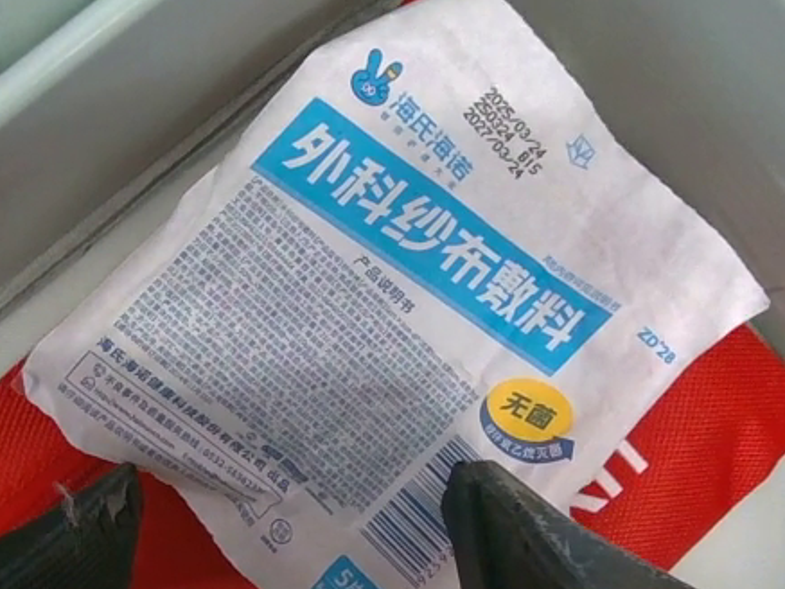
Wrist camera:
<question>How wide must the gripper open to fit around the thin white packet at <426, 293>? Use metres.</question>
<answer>About 0.105 m</answer>
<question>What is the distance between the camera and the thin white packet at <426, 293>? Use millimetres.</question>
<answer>About 140 mm</answer>
